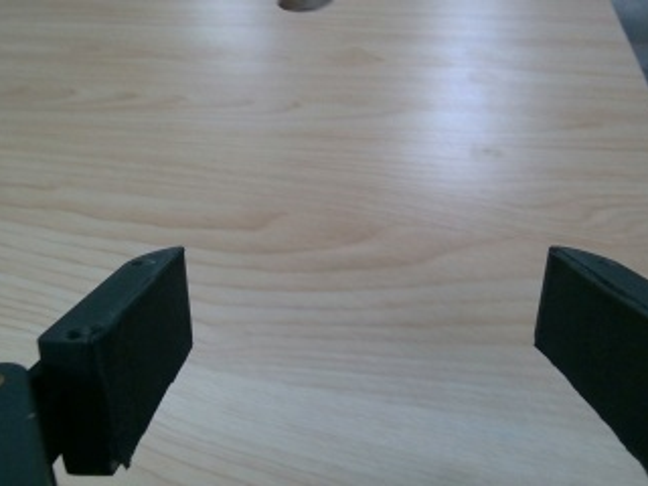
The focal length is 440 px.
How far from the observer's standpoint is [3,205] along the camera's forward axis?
0.804ft

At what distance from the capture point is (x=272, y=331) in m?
0.185

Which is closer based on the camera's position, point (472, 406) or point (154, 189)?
point (472, 406)

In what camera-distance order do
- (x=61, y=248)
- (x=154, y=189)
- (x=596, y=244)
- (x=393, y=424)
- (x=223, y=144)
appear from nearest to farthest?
(x=393, y=424) < (x=596, y=244) < (x=61, y=248) < (x=154, y=189) < (x=223, y=144)

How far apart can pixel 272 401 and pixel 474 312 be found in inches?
3.53

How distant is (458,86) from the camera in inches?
11.30

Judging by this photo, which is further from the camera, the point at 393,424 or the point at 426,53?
the point at 426,53

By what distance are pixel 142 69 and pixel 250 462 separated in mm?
294

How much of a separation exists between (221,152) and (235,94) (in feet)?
0.202

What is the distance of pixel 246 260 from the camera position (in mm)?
209

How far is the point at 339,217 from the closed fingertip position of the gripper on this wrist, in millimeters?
111

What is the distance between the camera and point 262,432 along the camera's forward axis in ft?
0.523

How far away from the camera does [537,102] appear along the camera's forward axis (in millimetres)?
270

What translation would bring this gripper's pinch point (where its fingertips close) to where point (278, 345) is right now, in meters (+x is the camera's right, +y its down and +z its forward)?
(-0.028, 0.035, 0.068)

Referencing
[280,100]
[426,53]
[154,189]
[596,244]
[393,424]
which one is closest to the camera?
[393,424]

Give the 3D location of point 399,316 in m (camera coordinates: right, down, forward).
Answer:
(0.032, 0.031, 0.184)

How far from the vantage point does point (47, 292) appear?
20.5cm

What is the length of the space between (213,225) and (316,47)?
18.3cm

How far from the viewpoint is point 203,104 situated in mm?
294

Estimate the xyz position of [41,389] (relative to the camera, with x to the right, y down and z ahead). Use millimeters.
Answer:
(-41, 21, 63)

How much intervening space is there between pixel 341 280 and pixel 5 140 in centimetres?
24.5

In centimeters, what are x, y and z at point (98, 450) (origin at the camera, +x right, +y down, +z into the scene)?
(-3.4, 3.1, 6.6)

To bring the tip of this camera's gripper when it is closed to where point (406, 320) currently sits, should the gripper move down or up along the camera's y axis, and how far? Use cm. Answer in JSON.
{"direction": "down", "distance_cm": 2.6}

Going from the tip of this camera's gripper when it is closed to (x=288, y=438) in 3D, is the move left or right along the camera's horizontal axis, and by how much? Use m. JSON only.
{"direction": "left", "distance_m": 0.022}

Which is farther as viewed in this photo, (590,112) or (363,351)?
(590,112)

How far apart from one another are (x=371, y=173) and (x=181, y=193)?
104mm

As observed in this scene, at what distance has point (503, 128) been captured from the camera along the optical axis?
0.842 ft
